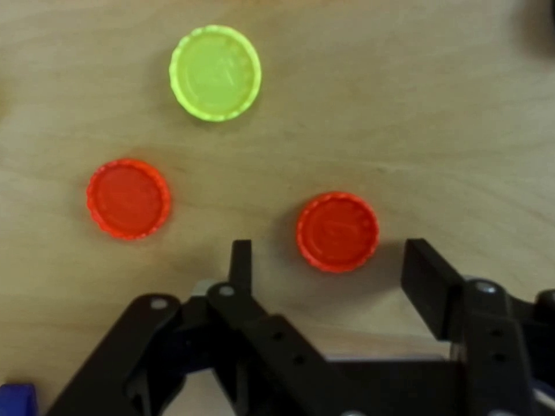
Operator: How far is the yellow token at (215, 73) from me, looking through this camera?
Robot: 5.9 inches
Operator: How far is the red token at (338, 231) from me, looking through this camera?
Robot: 6.6 inches
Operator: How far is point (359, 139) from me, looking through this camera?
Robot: 6.4 inches
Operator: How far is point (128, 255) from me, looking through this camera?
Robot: 6.8 inches
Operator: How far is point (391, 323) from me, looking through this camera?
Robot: 7.2 inches
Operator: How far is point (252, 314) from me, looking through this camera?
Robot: 4.3 inches
